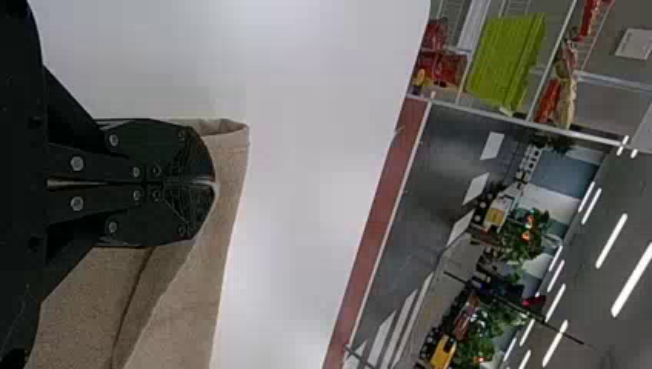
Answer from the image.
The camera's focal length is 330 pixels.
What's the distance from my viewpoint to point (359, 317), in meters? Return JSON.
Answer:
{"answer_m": 3.68}
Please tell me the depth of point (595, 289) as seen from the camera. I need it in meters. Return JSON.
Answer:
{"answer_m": 6.21}
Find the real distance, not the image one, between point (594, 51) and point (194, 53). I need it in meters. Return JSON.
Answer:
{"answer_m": 2.06}
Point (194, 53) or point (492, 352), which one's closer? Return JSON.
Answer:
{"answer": "point (194, 53)"}
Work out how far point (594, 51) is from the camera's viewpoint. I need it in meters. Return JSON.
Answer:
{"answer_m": 1.63}
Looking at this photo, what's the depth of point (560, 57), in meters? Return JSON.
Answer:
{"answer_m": 1.17}
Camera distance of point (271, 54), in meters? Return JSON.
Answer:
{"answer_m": 0.31}
